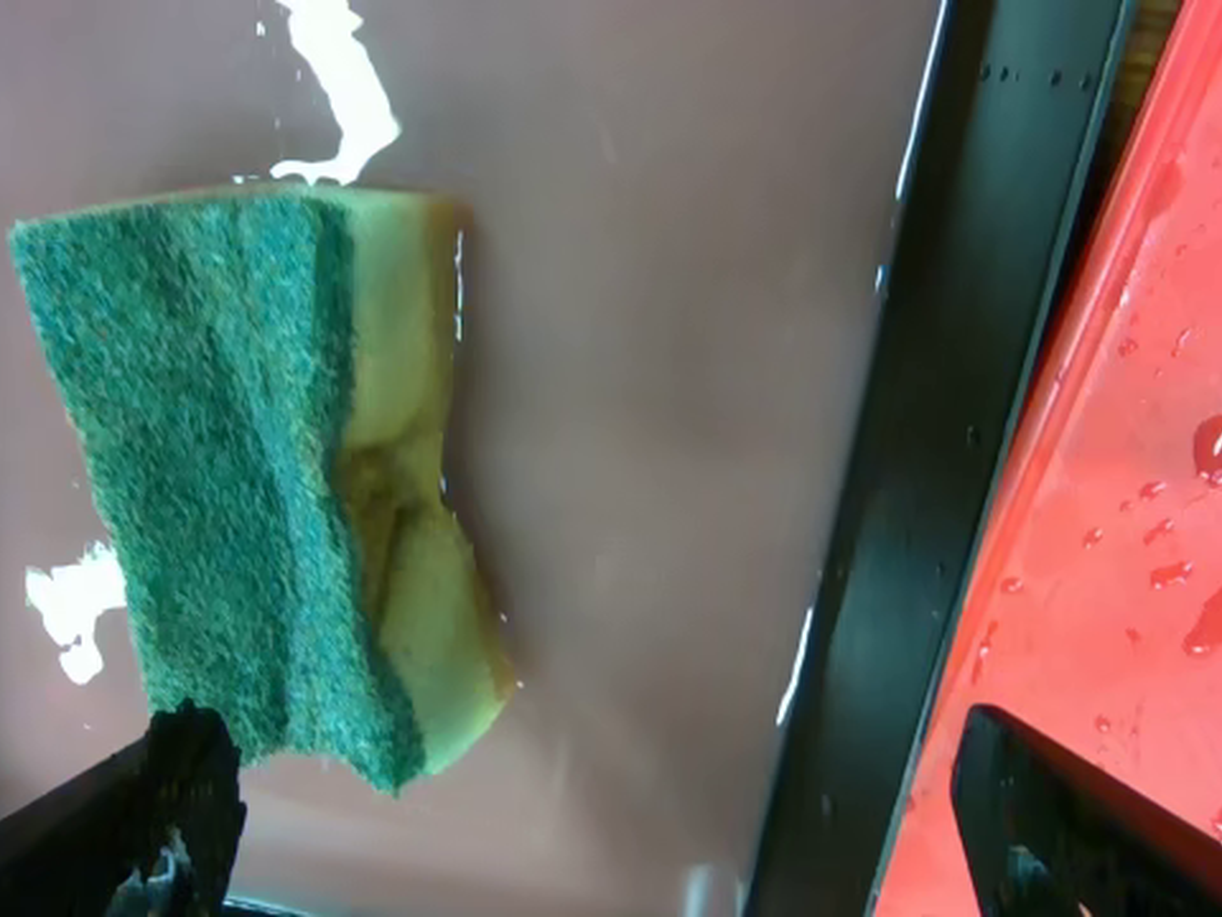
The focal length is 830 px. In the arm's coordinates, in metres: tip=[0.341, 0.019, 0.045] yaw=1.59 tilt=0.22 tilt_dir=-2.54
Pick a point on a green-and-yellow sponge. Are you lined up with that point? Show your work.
Green-and-yellow sponge: pixel (253, 472)
Going straight down, the gripper lands at: (633, 564)
Gap right in the picture ~ -0.056 m
Gap up in the picture ~ 0.023 m
Picture right, in the arm's axes = (cos(yaw), sin(yaw)) = (cos(1.59), sin(1.59)) = (-0.019, 1.000)
Picture up, in the arm's axes = (-sin(yaw), cos(yaw)) = (-1.000, -0.019)
Move = gap right * picture right + gap up * picture up = -0.056 * (-0.019, 1.000) + 0.023 * (-1.000, -0.019) = (-0.022, -0.056) m
Goal = tip + move = (0.341, 0.019) + (-0.022, -0.056) = (0.319, -0.037) m
Length of the move = sqrt((-0.022)**2 + (-0.056)**2) = 0.060 m
Lined up (within 0.02 m)? 0.060 >= 0.02, so no
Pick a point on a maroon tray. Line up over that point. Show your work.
Maroon tray: pixel (1182, 536)
Going straight down, the gripper lands at: (633, 564)
Gap right in the picture ~ 0.093 m
Gap up in the picture ~ 0.009 m
Picture right, in the arm's axes = (cos(yaw), sin(yaw)) = (cos(1.59), sin(1.59)) = (-0.019, 1.000)
Picture up, in the arm's axes = (-sin(yaw), cos(yaw)) = (-1.000, -0.019)
Move = gap right * picture right + gap up * picture up = 0.093 * (-0.019, 1.000) + 0.009 * (-1.000, -0.019) = (-0.011, 0.093) m
Goal = tip + move = (0.341, 0.019) + (-0.011, 0.093) = (0.330, 0.112) m
Length of the move = sqrt((-0.011)**2 + 0.093**2) = 0.094 m
Lined up before moving (within 0.02 m)? 0.094 >= 0.02, so no
